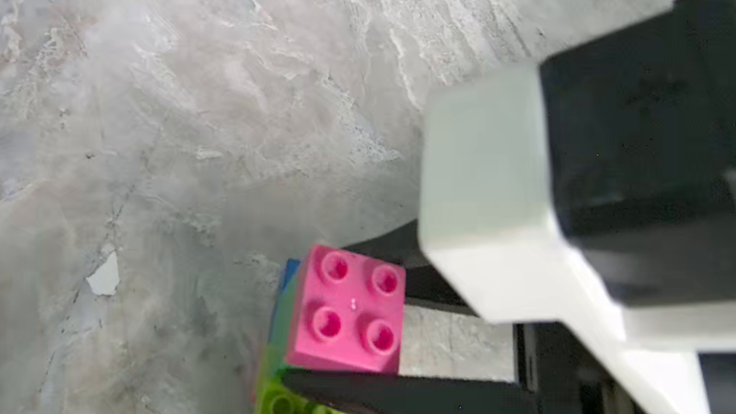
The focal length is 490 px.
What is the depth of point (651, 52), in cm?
6.8
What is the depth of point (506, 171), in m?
0.072
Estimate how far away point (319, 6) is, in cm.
37.0
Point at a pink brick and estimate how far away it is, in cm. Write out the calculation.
Pixel: (350, 302)
Edge pixels: (294, 305), (402, 315)
Size in the image = sqrt((402 - 294)^2 + (315 - 305)^2) = 108 px
Physical size: about 3.5 cm
Depth = focal length * physical size / size in the image = 490 * 3.5 / 108 = 15.9 cm
